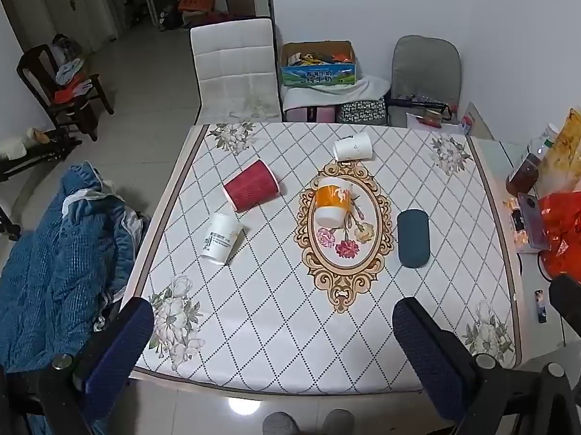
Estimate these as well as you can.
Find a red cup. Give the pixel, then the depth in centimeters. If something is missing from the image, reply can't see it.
(253, 185), 63.0cm
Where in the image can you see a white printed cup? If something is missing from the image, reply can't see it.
(222, 236)
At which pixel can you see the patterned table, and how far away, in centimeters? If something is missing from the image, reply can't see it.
(269, 343), 49.8cm
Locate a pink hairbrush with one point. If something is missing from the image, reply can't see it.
can't see it
